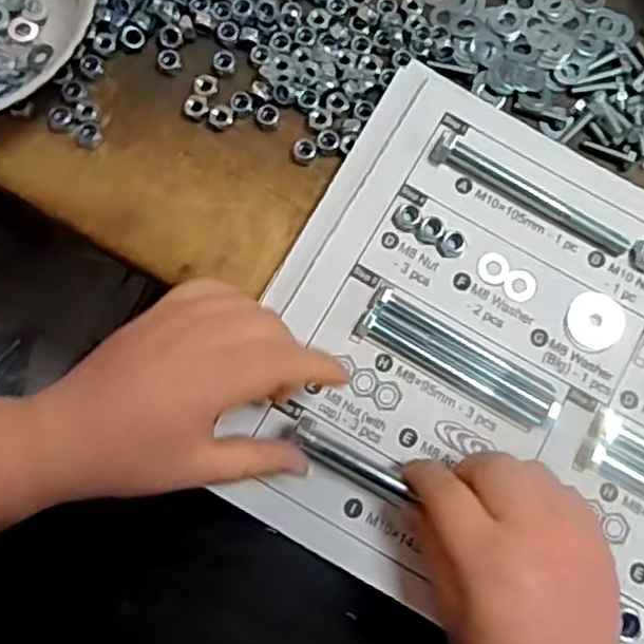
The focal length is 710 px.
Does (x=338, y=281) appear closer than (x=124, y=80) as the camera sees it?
Yes

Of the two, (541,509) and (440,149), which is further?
(440,149)

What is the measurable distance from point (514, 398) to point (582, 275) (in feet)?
0.245

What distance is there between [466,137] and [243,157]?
0.123 m

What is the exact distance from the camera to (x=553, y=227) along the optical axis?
0.364 m

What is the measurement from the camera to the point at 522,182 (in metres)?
0.368

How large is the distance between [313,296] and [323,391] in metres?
0.048

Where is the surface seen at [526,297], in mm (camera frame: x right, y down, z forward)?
(105, -13, 359)

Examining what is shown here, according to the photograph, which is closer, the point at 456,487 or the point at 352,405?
the point at 456,487

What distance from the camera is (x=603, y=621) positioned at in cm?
28.2

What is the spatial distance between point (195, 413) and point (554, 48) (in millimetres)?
286

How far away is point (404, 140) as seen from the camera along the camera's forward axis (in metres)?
0.371

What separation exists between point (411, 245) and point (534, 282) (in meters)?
0.067

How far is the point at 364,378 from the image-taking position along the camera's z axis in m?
0.356

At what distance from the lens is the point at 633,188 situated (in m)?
0.371

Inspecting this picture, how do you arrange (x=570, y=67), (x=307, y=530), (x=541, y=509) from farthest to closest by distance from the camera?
(x=570, y=67) → (x=307, y=530) → (x=541, y=509)

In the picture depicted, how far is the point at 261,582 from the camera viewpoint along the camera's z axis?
0.350 metres

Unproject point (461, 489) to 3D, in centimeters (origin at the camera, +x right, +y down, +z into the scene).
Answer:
(5.8, 6.8, 29.5)

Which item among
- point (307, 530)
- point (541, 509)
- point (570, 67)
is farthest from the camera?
point (570, 67)

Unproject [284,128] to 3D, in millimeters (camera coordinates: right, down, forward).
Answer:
(-21, -108, 393)

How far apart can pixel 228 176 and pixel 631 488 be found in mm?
263

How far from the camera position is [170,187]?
39.1 centimetres

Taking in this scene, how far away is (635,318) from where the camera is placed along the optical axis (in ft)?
1.162
